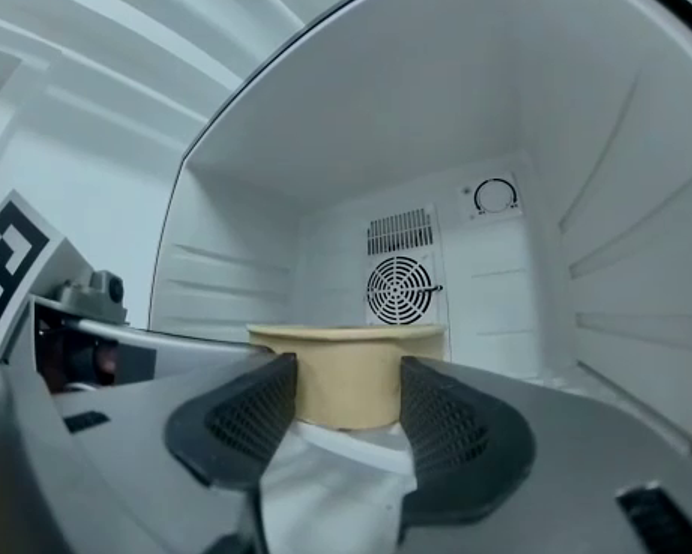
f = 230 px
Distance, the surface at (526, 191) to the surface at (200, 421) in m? 0.296 m
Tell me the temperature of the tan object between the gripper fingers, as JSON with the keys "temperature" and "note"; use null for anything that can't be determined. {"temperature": null, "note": "The temperature can't be told from the photo."}
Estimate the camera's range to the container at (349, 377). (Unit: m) 0.111 m
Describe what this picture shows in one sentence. A gripper with two dark, textured fingers holds a tan, round-sided object in front of the open, white interior of what looks like a small refrigerator, with vents on its back wall.
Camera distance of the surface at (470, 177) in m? 0.225 m
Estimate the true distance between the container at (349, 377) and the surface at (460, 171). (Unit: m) 0.249 m
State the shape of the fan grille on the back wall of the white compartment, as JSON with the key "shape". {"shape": "round"}
